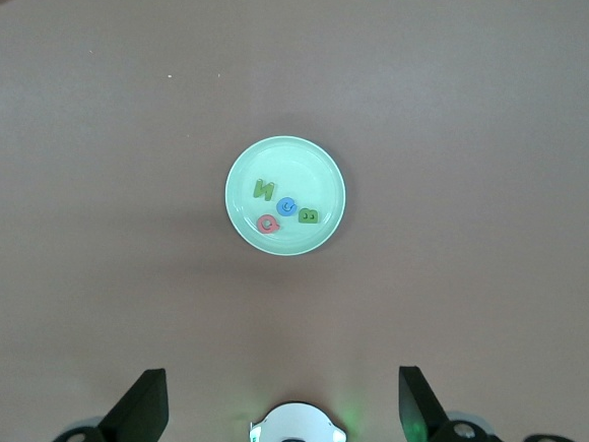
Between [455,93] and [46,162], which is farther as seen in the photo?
[46,162]

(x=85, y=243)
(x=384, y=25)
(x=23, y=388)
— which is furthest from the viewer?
(x=23, y=388)

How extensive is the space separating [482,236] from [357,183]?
234 millimetres

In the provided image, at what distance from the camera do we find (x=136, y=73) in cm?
65.7

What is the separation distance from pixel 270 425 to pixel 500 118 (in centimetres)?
67.4

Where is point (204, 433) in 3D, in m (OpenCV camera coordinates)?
(-0.181, 0.428, 0.782)

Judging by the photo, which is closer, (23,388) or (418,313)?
(418,313)

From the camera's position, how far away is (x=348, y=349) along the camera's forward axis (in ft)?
2.364

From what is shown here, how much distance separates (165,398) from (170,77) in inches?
23.90

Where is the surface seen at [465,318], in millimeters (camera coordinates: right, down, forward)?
(309, 176, 691)

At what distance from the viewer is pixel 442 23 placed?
60.3 centimetres

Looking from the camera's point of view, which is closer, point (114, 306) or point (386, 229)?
point (386, 229)

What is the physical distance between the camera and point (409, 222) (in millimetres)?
666

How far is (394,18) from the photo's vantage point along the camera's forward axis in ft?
1.992

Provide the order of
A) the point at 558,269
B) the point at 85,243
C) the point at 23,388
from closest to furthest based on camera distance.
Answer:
the point at 558,269, the point at 85,243, the point at 23,388

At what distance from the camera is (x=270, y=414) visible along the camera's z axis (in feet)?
2.468

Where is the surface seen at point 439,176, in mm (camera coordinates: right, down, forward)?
(241, -74, 648)

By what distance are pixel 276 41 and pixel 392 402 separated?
2.223ft

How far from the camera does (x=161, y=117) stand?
66.8 centimetres

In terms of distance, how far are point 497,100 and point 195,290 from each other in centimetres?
60.6

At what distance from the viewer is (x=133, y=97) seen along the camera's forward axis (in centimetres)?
66.5

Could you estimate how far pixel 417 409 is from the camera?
0.389 feet

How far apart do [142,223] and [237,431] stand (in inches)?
17.70
